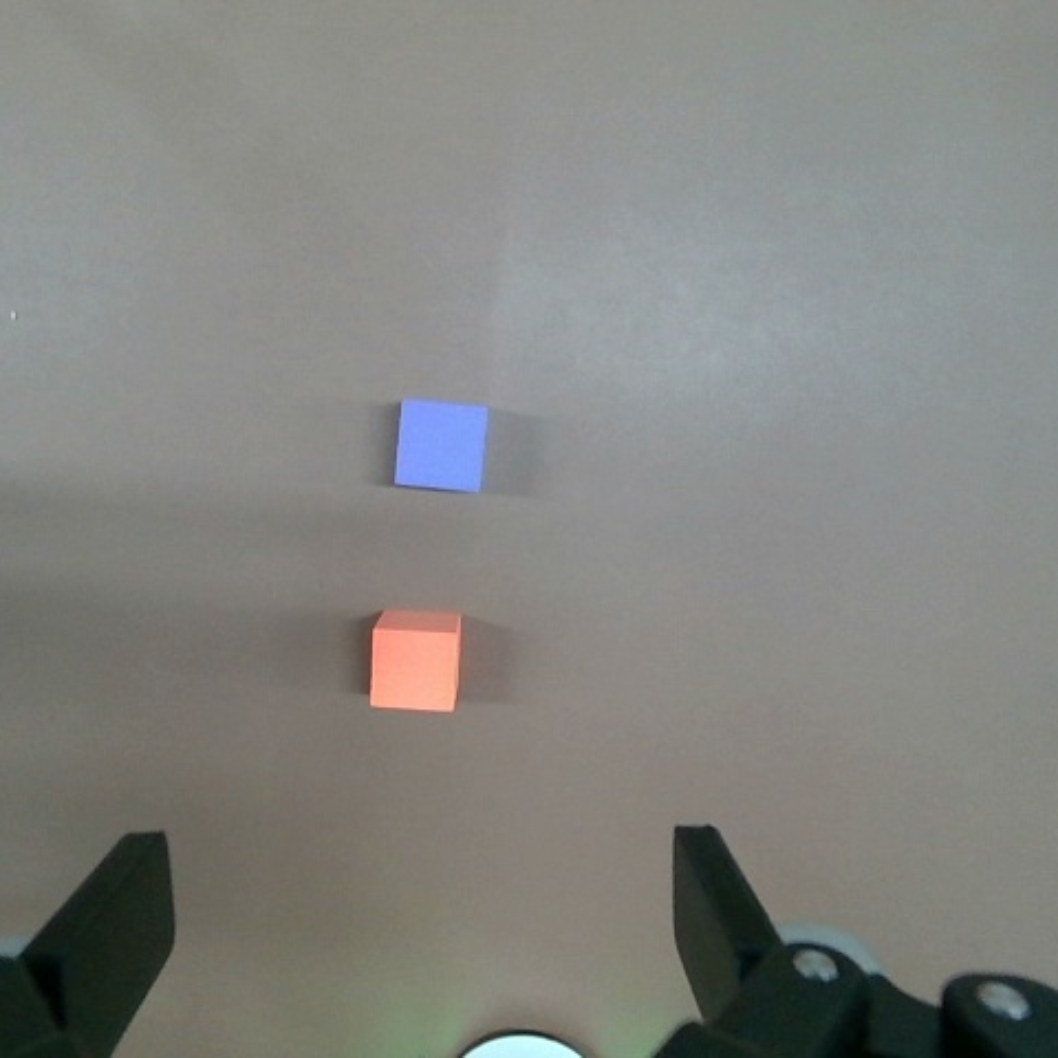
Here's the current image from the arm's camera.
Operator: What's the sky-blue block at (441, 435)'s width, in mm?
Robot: approximately 60mm
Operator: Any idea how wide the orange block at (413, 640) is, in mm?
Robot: approximately 62mm
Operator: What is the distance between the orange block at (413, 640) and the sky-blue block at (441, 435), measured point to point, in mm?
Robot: approximately 151mm
